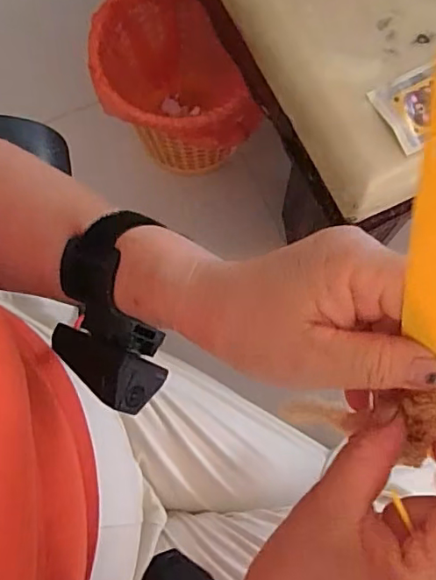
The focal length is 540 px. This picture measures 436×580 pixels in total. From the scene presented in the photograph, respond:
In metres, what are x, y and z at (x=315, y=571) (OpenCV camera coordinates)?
(0.035, 0.102, 0.192)

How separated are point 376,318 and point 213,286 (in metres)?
0.07

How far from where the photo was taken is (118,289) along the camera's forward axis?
0.26 meters

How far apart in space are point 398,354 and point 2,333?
17.5 cm

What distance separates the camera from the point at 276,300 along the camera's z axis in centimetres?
21.2

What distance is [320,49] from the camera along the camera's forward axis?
0.47 m

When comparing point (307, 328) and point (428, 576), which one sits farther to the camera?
point (307, 328)

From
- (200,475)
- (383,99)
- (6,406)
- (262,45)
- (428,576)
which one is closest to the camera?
(428,576)

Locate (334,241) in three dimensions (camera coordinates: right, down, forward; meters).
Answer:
(0.044, -0.018, 0.206)

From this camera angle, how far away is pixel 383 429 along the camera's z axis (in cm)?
21.3

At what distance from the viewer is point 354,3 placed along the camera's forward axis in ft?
1.57

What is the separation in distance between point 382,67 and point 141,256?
12.82 inches

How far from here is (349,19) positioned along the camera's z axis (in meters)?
0.47

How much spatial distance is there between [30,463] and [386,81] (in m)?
0.40

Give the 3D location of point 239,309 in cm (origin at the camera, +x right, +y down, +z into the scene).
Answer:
(0.9, 0.8, 21.9)

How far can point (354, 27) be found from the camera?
471 millimetres

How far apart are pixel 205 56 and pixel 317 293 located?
0.77 meters

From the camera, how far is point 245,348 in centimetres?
21.5

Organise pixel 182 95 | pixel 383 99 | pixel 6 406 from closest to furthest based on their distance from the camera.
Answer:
pixel 6 406 → pixel 383 99 → pixel 182 95

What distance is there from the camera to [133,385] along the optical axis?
0.28 metres

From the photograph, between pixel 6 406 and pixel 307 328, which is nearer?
pixel 307 328

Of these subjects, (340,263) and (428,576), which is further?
(340,263)
